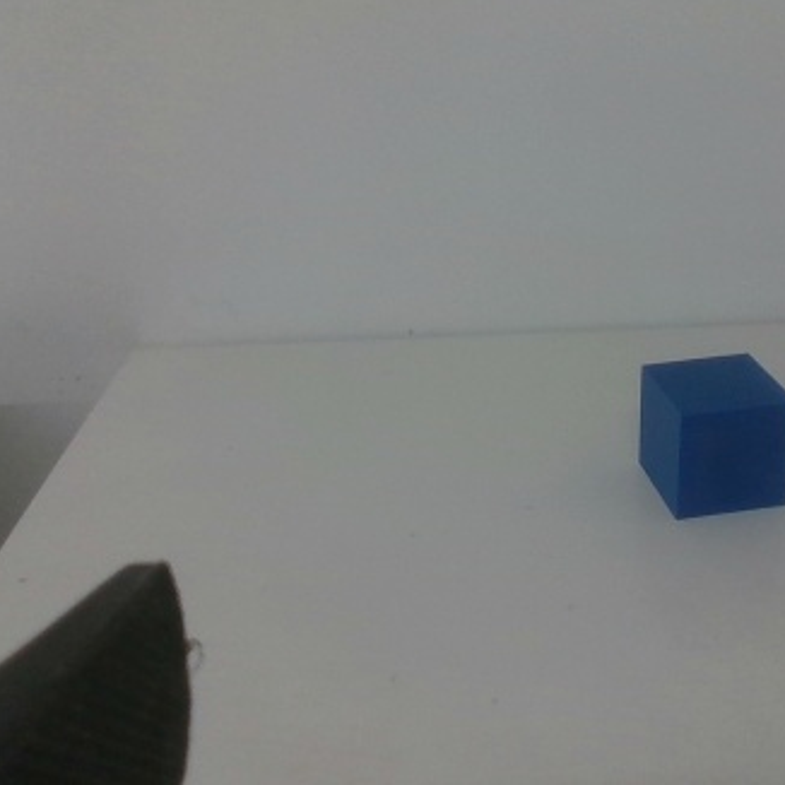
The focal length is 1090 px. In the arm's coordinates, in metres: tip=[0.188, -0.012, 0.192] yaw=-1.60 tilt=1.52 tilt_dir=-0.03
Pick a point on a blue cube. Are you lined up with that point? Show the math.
Blue cube: at (713, 434)
Spot straight below the gripper: below the image
Error right in the image ≈ 0.087 m
Error up in the image ≈ 0.300 m
Image right, in the arm's axes = (cos(yaw), sin(yaw)) = (cos(-1.60), sin(-1.60)) = (-0.029, -1.000)
Image up, in the arm's axes = (-sin(yaw), cos(yaw)) = (1.000, -0.029)
Move = error right · image right + error up · image up = 0.087 · (-0.029, -1.000) + 0.300 · (1.000, -0.029) = (0.297, -0.096) m
Goal = tip + move = (0.188, -0.012) + (0.297, -0.096) = (0.485, -0.108) m
Length of the move = √(0.297² + (-0.096)²) = 0.312 m
Lined up (within 0.02 m)? 0.312 ≥ 0.02, so no
